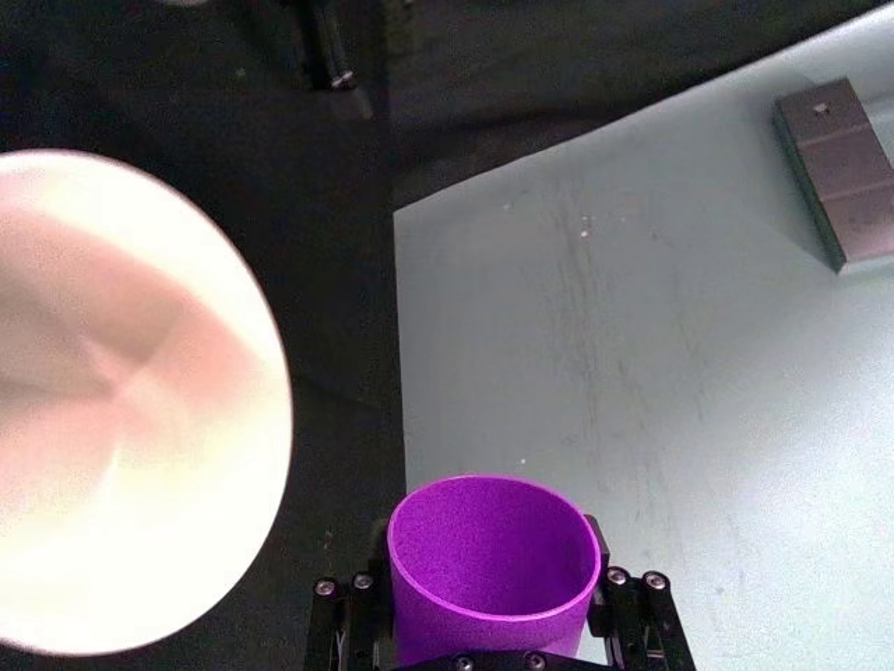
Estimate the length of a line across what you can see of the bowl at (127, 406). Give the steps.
Physical size ≈ 13.4 cm
Edge pixels: (146, 176), (146, 645)
Apparent size = 645 - 176 = 469 px
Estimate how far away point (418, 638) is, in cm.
12.3
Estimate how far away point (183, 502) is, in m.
0.197
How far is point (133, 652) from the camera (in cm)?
22.6
